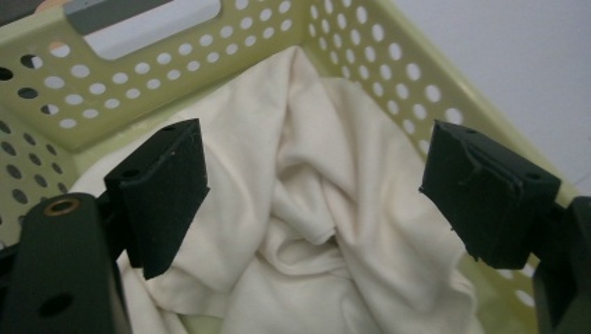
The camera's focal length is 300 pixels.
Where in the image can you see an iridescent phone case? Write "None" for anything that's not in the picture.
None
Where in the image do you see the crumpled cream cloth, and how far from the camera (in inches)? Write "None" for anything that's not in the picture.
x=314, y=230, 6.3 in
